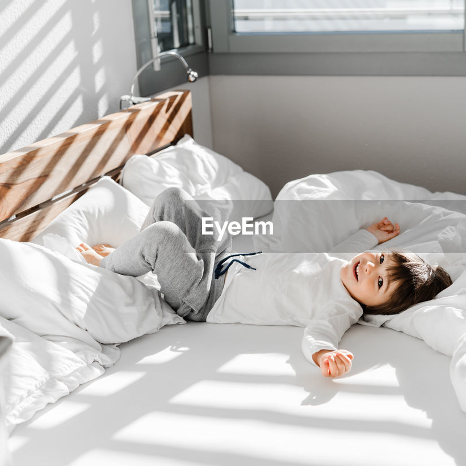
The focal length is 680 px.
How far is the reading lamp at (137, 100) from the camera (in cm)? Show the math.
Edge pixels: (119, 106), (197, 73)
Physical span ≈ 30.6 cm
Span in pixels = √((197 − 119)² + (106 − 73)²) = 85 px
Depth = focal length × physical span / span in pixels = 680 × 30.6 / 85 = 244.8 cm
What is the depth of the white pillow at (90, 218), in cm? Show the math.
Edge pixels: (32, 242), (149, 208)
Physical span ≈ 35.2 cm
Span in pixels = √((149 − 32)² + (242 − 208)²) = 122 px
Depth = focal length × physical span / span in pixels = 680 × 35.2 / 122 = 196.2 cm
